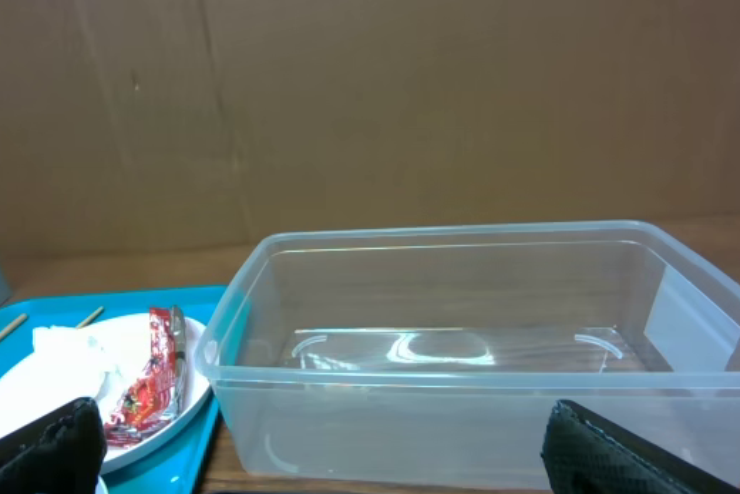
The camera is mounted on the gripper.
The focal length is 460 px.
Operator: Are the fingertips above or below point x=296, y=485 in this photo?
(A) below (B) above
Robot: (B) above
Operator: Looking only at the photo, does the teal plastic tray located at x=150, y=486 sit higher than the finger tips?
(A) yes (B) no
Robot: (B) no
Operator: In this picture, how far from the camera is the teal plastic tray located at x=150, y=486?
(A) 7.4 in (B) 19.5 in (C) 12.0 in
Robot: (C) 12.0 in
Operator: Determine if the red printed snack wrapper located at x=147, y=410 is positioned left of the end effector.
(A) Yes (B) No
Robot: (A) Yes
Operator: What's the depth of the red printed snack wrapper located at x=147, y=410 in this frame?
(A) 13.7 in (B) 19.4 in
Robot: (A) 13.7 in
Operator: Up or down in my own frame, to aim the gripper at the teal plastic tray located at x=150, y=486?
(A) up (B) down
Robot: (B) down
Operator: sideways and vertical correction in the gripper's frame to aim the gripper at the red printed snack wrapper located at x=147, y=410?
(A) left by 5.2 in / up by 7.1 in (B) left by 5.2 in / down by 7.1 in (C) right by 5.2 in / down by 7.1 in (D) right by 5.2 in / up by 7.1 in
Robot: (B) left by 5.2 in / down by 7.1 in
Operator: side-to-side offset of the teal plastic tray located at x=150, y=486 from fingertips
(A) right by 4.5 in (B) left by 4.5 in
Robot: (B) left by 4.5 in
